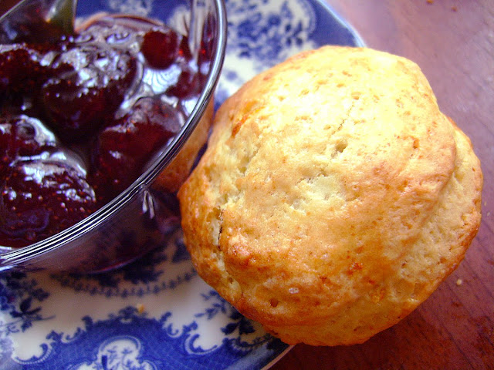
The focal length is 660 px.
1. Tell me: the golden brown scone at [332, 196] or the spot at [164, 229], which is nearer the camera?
golden brown scone at [332, 196]
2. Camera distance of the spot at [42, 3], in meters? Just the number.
0.178
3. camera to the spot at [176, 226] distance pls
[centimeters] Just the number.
17.5
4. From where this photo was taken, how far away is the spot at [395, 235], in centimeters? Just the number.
13.3
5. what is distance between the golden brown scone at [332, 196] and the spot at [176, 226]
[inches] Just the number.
2.2
